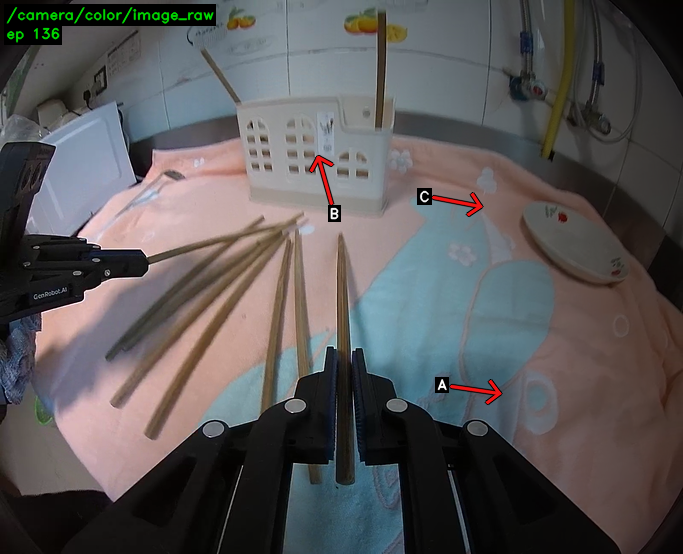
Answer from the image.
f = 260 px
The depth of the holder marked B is 269 millimeters.
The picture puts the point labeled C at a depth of 339 millimeters.
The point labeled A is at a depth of 145 millimeters.
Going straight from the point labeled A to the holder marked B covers 286 millimeters.
